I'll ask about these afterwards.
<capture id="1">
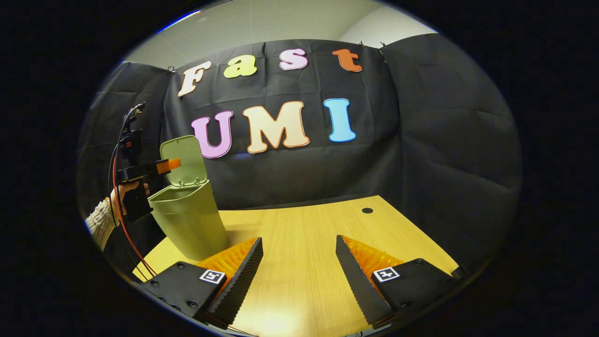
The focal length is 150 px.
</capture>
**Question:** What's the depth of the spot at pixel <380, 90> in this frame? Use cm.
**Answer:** It's about 69.1 cm away.

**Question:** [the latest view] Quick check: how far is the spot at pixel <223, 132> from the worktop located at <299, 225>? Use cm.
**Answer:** 70.4 cm

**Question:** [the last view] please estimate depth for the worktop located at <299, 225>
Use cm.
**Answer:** Close to 63.7 cm.

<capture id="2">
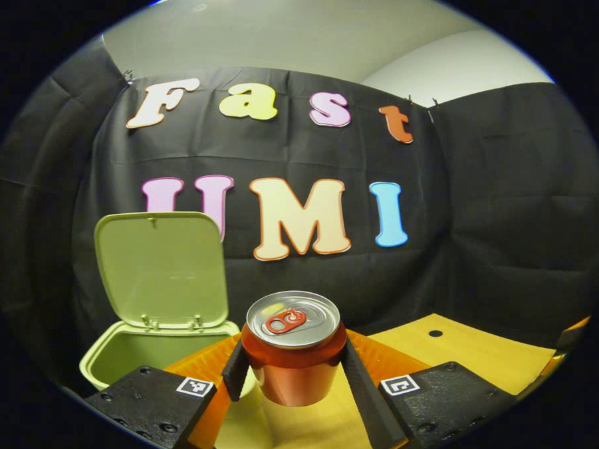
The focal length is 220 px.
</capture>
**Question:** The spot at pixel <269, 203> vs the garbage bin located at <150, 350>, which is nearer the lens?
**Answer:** That would be the garbage bin located at <150, 350>.

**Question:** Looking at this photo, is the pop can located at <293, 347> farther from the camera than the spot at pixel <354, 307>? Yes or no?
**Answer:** No

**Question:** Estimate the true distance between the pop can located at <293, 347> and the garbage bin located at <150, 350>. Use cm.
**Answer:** It comes to 29.6 cm.

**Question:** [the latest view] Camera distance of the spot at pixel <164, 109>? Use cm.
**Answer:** I'd say 56.6 cm.

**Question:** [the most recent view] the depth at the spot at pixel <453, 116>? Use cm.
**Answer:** Roughly 70.9 cm.

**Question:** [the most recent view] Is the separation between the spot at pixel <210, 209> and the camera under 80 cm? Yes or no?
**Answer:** Yes

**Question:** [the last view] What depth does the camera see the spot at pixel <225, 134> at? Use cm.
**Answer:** Around 63.4 cm.

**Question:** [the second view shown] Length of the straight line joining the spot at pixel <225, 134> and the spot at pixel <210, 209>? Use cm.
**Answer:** 30.6 cm or so.

